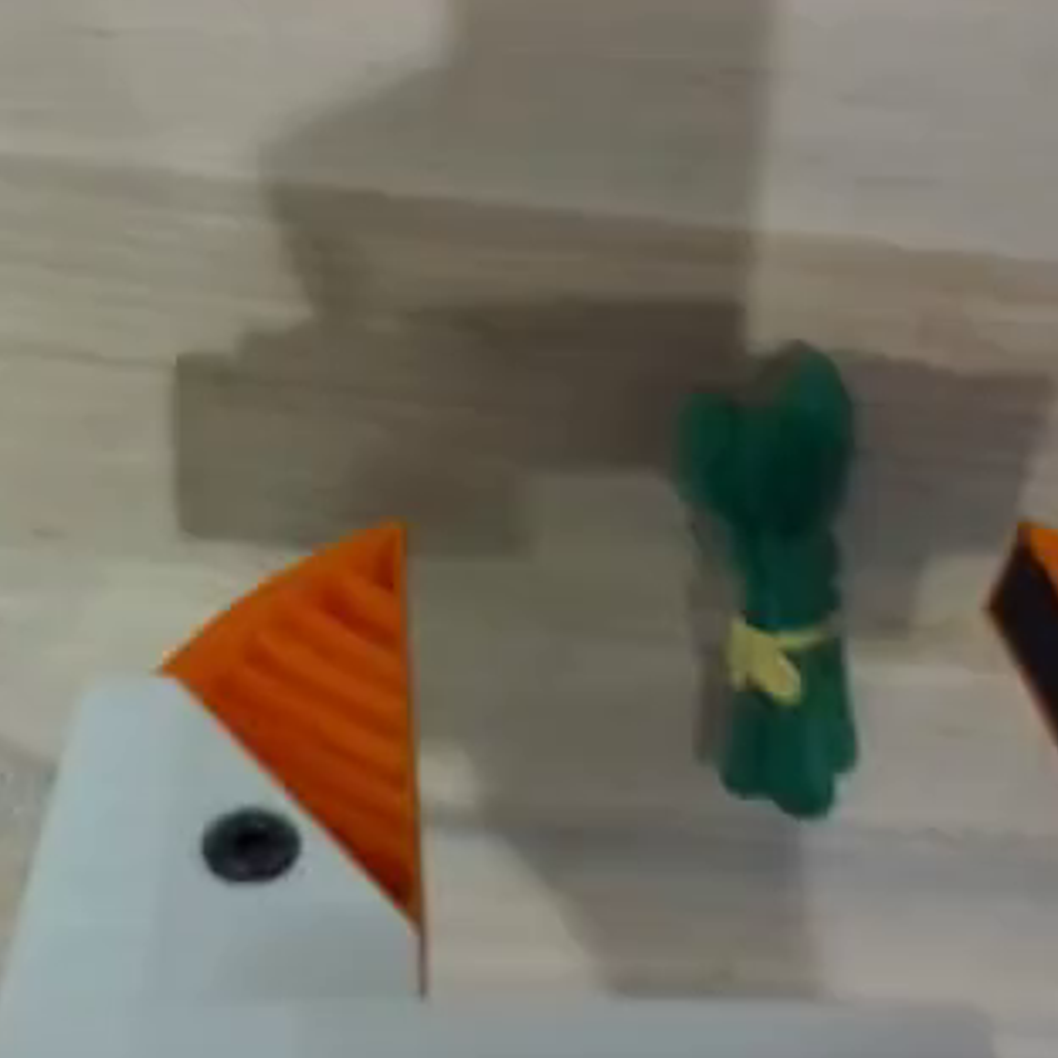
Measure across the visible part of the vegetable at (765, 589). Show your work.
True size ≈ 9.4 cm
Opposite edges: (763, 358), (768, 802)
Apparent size = √((768 - 763)² + (802 - 358)²) = 444 px
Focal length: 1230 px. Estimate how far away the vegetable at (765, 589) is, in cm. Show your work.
Depth = focal length × true size / apparent size = 1230 × 9.4 / 444 = 26.0 cm
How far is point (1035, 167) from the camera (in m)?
0.24
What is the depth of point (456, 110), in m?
0.23
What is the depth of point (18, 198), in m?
0.24
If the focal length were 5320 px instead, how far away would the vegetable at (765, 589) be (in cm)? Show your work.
Depth = focal length × true size / apparent size = 5320 × 9.4 / 444 = 112.6 cm
